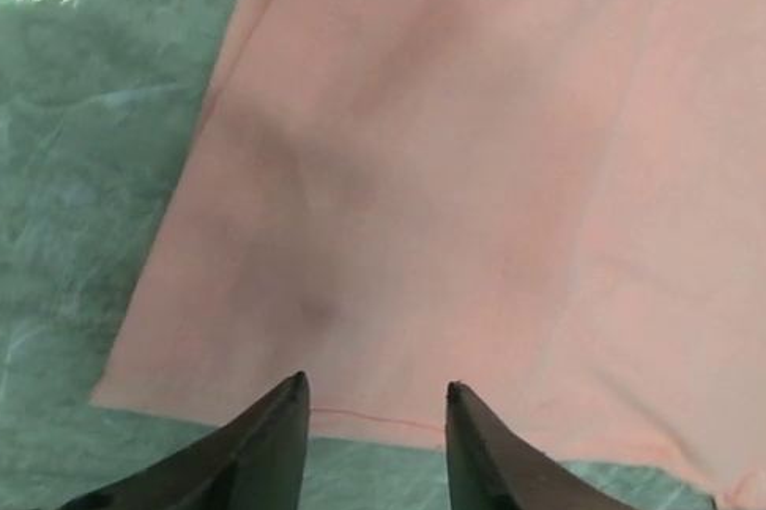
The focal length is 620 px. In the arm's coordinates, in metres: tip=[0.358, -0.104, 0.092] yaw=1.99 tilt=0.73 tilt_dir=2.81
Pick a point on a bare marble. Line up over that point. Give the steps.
Bare marble: at (59, 55)
Spot straight below the gripper: (266, 299)
Gap right in the image ≈ -0.051 m
Gap up in the image ≈ 0.077 m
Image right, in the arm's axes = (cos(yaw), sin(yaw)) = (cos(1.99), sin(1.99)) = (-0.407, 0.913)
Image up, in the arm's axes = (-sin(yaw), cos(yaw)) = (-0.913, -0.407)
Move = gap right × image right + gap up × image up = -0.051 × (-0.407, 0.913) + 0.077 × (-0.913, -0.407) = (-0.050, -0.078) m
Target = tip + move = (0.358, -0.104) + (-0.050, -0.078) = (0.308, -0.182) m
Distance to move = √((-0.050)² + (-0.078)²) = 0.093 m
Lined up before the move (within 0.02 m)? 0.093 ≥ 0.02, so no
